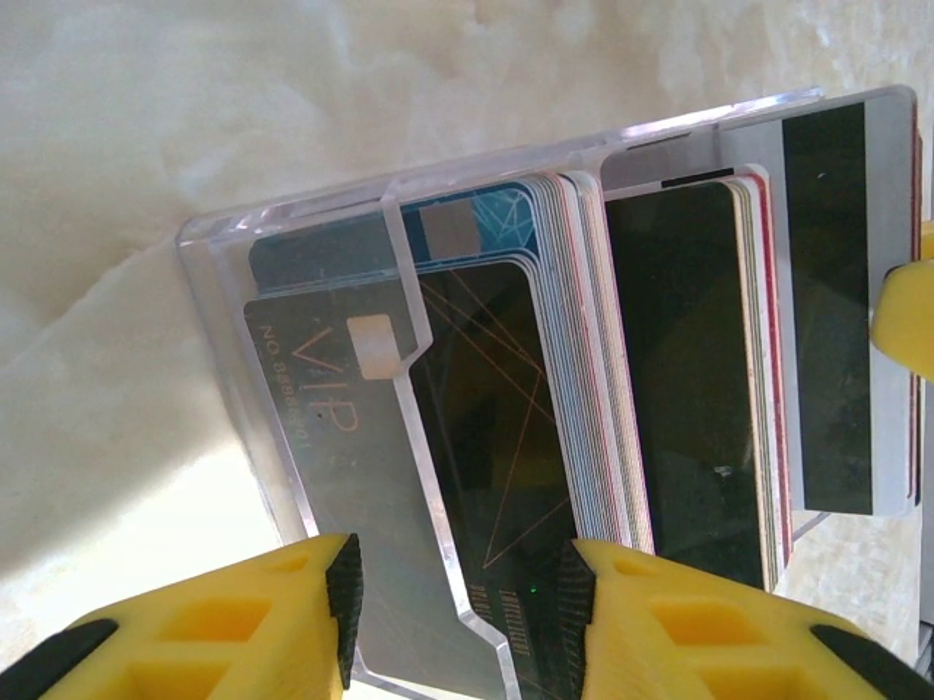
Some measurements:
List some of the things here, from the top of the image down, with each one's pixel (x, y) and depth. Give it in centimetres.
1. black VIP card: [676, 257], 9.4 cm
2. clear plastic card box: [311, 306], 9.6 cm
3. black VIP card: [482, 388], 8.7 cm
4. black VIP card: [345, 433], 10.1 cm

